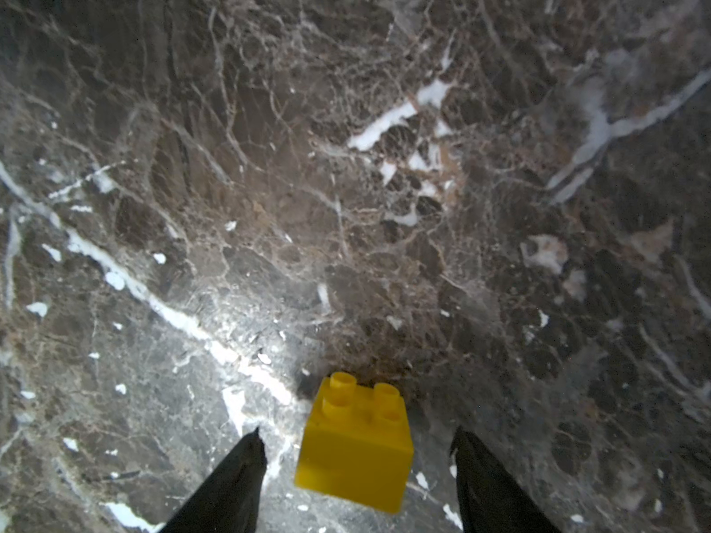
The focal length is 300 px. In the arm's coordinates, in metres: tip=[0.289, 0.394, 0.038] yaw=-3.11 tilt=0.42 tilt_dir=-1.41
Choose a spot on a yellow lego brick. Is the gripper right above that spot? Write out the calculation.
Yellow lego brick: at (355, 461)
Where the gripper would land: (357, 444)
Error right in the picture ≈ 0.000 m
Error up in the picture ≈ 0.002 m
Picture right, in the arm's axes = (cos(yaw), sin(yaw)) = (cos(-3.11), sin(-3.11)) = (-1.000, -0.032)
Picture up, in the arm's axes = (-sin(yaw), cos(yaw)) = (0.032, -1.000)
Move = error right * picture right + error up * picture up = 0.000 * (-1.000, -0.032) + 0.002 * (0.032, -1.000) = (0.000, -0.002) m
New position = tip + move = (0.289, 0.394) + (0.000, -0.002) = (0.289, 0.392) m
Distance to move = sqrt(0.000^2 + (-0.002)^2) = 0.002 m
Lined up (within 0.02 m)? 0.002 < 0.02, so yes
